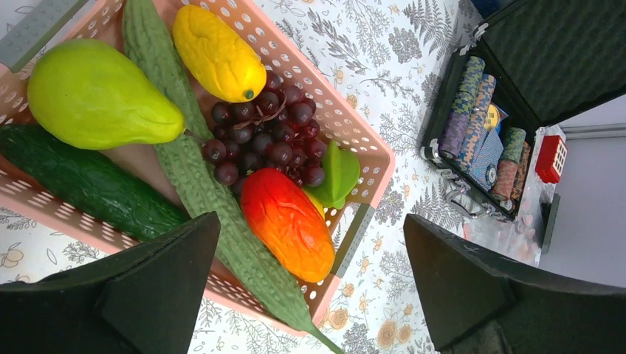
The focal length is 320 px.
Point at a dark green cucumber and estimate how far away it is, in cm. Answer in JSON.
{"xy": [81, 181], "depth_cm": 22.4}
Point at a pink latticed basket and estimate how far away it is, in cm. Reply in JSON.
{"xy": [310, 81], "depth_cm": 29.4}
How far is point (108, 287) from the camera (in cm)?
7.0
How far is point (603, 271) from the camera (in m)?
0.721
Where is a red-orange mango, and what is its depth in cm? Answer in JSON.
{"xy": [288, 221], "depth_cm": 24.6}
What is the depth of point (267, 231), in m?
0.248
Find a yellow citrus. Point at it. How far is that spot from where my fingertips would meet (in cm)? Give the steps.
Where the fingertips would meet: at (309, 220), depth ≈ 14.9 cm
Yellow citrus: at (218, 51), depth ≈ 22.0 cm
Forward = object depth − fingertip depth = 22.0 − 14.9 = 7.1 cm
Right of the fingertips ≈ -6.5 cm
Down from the fingertips ≈ -10.8 cm
Total distance = √(forward² + right² + down²) = √(7.1² + (-6.5)² + (-10.8)²) = 14.5 cm
